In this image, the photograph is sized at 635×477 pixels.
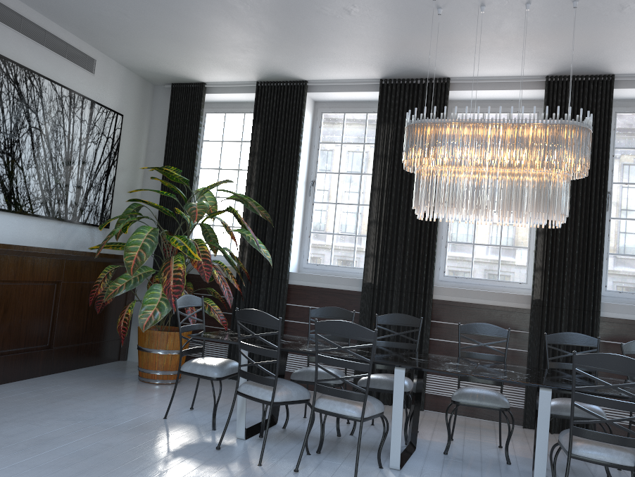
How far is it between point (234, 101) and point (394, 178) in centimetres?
241

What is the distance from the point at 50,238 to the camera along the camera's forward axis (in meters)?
5.98

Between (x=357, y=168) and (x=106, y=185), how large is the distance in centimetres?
274

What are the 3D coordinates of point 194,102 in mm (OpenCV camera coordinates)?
(-1439, -1592, 7268)

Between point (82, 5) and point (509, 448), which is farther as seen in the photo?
point (82, 5)

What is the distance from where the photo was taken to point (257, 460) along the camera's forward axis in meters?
4.04

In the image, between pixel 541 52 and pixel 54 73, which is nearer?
pixel 541 52

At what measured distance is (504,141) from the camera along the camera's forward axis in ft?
13.6

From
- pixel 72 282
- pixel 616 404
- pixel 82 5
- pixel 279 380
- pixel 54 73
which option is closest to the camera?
pixel 616 404

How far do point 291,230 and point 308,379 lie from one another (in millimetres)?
2165

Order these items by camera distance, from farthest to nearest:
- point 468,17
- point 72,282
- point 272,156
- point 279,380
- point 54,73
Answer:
point 272,156
point 72,282
point 54,73
point 468,17
point 279,380

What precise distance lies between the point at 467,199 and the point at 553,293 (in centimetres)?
205

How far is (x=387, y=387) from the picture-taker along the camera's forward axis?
4.83m

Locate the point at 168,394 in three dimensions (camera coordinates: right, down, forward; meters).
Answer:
(-1.36, 1.42, 5.75)

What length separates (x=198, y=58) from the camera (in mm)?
6408

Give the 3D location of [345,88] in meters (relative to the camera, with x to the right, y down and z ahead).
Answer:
(0.30, -1.63, 6.72)

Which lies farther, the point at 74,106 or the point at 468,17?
the point at 74,106

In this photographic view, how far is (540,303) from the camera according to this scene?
5.80 m

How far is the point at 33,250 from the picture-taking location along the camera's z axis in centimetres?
566

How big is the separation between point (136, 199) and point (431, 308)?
3097 mm

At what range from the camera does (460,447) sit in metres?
4.85

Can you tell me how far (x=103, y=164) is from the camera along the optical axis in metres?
6.64

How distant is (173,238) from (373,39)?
2.57 metres
